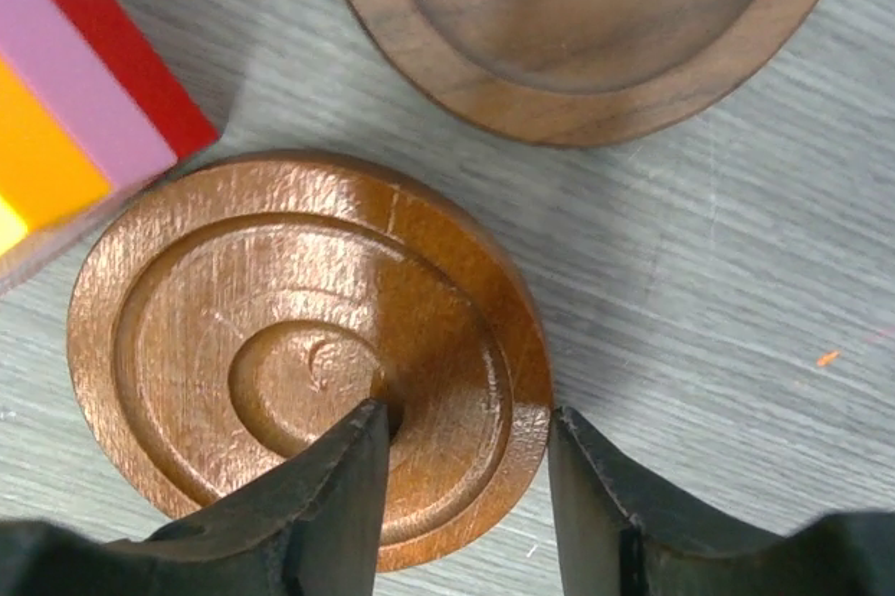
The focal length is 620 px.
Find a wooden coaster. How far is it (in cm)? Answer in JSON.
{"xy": [295, 288], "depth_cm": 13.1}
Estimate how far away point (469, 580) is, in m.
0.18
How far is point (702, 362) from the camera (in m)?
0.14
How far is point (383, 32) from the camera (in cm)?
10.7
